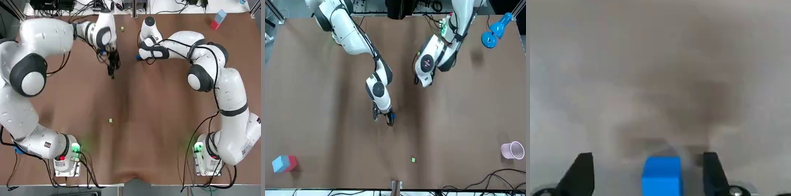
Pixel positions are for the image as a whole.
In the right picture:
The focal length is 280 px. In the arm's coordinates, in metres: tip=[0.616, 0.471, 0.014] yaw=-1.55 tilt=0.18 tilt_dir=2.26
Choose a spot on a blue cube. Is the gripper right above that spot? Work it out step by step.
Blue cube: pixel (662, 187)
Spot straight below the gripper: (650, 160)
Gap right in the image ≈ 0.010 m
Gap up in the image ≈ -0.002 m
Image right, in the arm's axes = (cos(yaw), sin(yaw)) = (cos(-1.55), sin(-1.55)) = (0.021, -1.000)
Image up, in the arm's axes = (-sin(yaw), cos(yaw)) = (1.000, 0.021)
Move = gap right · image right + gap up · image up = 0.010 · (0.021, -1.000) + (-0.002) · (1.000, 0.021) = (-0.002, -0.010) m
New position = tip + move = (0.616, 0.471) + (-0.002, -0.010) = (0.614, 0.461) m
Distance to move = √((-0.002)² + (-0.010)²) = 0.010 m
Lined up (within 0.02 m)? 0.010 < 0.02, so yes
